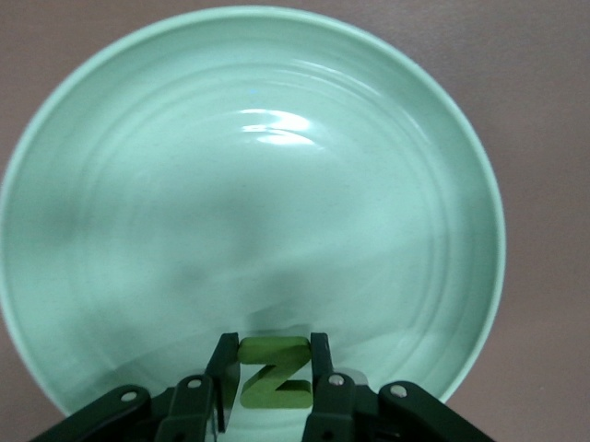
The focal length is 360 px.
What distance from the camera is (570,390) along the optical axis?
0.192 m

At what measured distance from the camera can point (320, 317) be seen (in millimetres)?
168

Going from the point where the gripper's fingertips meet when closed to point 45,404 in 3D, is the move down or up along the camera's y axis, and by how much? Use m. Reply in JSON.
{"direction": "down", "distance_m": 0.030}

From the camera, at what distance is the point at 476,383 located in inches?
7.38

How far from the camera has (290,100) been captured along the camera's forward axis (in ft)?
0.472

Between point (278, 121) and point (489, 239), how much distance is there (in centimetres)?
9.9

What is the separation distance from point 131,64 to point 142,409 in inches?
4.48

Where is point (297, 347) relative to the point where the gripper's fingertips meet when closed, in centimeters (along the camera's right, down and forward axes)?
(1.1, -0.7, -1.5)

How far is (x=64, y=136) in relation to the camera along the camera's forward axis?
129 millimetres

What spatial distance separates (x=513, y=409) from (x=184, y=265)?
0.191 m

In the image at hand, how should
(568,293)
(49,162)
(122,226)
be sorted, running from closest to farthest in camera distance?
(49,162) → (122,226) → (568,293)

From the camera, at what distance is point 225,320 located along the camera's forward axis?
0.165 meters

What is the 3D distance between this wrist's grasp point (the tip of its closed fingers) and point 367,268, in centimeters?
5.8

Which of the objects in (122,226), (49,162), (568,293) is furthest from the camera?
(568,293)

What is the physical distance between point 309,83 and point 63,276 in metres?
0.129

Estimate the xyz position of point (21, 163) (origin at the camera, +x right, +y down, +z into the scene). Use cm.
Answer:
(-9.6, -2.1, 12.3)

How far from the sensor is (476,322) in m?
0.152

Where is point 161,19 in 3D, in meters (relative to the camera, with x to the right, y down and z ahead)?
(-0.053, -0.080, 0.139)

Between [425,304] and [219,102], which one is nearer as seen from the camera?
[219,102]

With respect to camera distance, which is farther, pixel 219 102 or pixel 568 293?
pixel 568 293

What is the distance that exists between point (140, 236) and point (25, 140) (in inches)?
2.11

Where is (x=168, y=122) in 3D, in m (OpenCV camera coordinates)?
(-0.052, -0.040, 0.143)

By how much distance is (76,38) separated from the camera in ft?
0.454

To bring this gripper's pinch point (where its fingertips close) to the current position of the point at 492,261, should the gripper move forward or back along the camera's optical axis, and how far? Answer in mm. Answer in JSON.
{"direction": "back", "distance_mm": 19}

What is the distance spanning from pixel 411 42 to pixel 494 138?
0.184 feet

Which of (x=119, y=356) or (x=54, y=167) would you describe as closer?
(x=54, y=167)

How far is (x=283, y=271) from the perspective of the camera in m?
0.162
